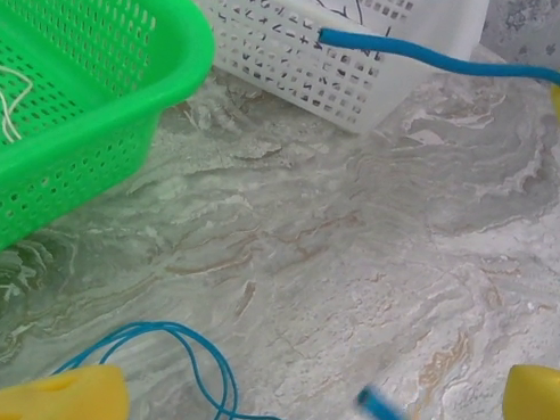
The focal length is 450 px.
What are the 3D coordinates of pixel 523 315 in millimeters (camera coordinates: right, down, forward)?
(171, 75, 301)

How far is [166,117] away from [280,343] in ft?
0.617

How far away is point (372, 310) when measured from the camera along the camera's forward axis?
0.278 meters

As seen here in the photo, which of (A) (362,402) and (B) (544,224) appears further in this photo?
(B) (544,224)

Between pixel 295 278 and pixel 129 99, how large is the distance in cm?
14.2

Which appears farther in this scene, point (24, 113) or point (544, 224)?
point (544, 224)

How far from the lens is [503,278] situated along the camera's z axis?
0.319 m

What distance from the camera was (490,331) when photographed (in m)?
0.287

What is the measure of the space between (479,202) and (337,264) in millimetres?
153

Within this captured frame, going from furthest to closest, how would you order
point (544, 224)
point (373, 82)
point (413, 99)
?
point (413, 99) → point (544, 224) → point (373, 82)

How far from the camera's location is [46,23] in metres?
0.328

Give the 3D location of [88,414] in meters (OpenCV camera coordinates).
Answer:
(-0.034, 0.037, 0.081)

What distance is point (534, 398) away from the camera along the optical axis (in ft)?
0.257

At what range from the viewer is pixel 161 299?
253 millimetres

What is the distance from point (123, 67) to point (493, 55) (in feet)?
1.451

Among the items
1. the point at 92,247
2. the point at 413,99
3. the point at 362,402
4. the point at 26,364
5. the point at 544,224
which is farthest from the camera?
the point at 413,99

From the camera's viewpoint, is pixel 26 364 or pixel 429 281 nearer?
pixel 26 364

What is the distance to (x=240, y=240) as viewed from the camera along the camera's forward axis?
288mm

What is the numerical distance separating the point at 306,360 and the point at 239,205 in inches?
4.41

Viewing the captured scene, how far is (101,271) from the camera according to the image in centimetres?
25.5

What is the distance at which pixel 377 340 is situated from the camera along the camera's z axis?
266mm

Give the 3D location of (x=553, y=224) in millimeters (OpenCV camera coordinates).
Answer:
(236, 13, 369)

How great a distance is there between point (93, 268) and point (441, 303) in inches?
8.57
